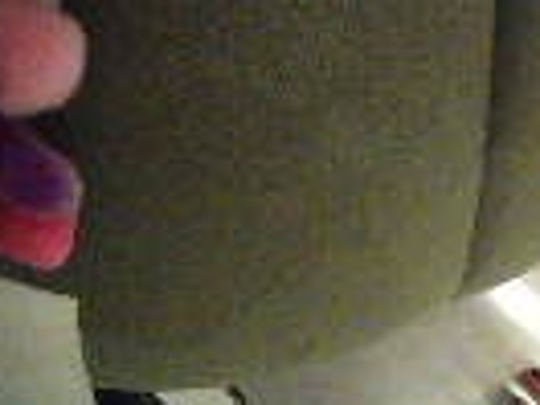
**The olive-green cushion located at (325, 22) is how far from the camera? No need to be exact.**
about 8cm

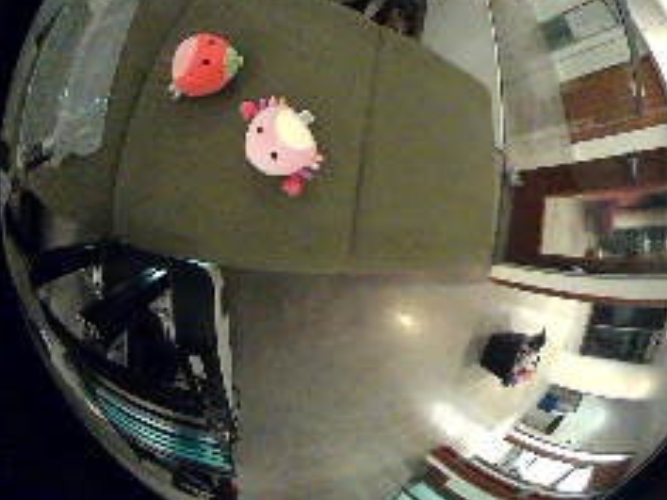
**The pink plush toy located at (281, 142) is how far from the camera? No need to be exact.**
about 32cm

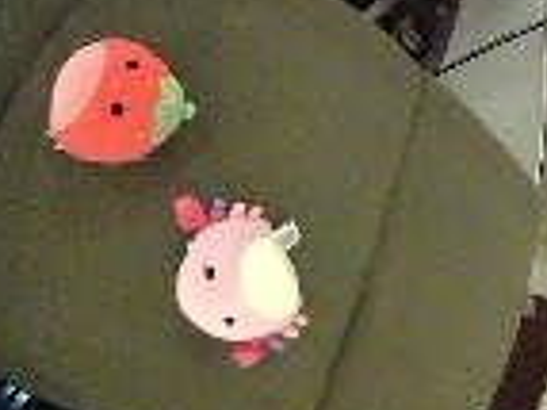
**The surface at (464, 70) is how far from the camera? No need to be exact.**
about 291cm

